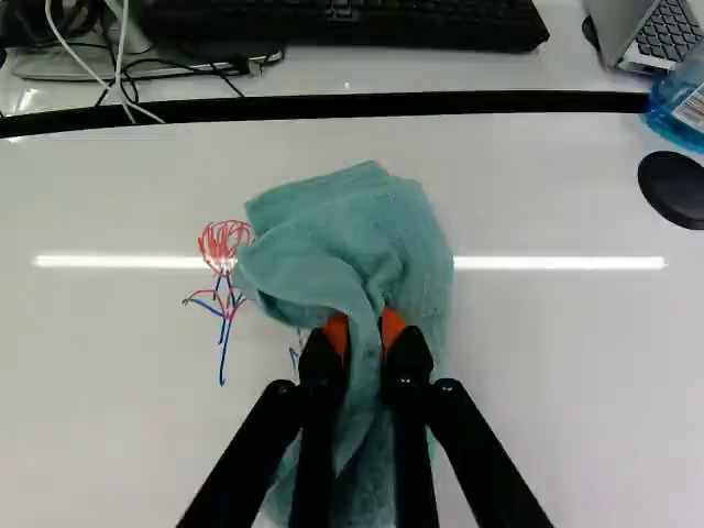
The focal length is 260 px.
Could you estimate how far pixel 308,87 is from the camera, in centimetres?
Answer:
28
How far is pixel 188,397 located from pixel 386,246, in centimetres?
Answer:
18
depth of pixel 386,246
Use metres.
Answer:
0.17
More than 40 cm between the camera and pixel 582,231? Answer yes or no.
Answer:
No
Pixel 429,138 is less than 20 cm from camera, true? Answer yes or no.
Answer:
No
